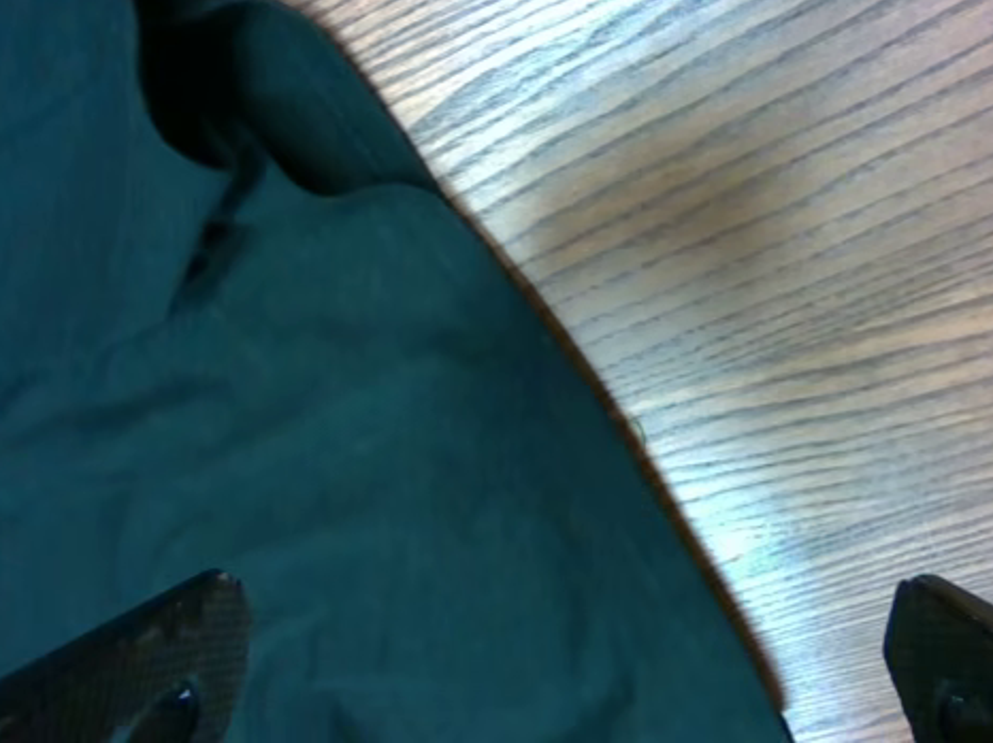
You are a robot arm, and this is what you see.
The black fabric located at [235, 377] sits 21.0 centimetres from the gripper's fingertips.
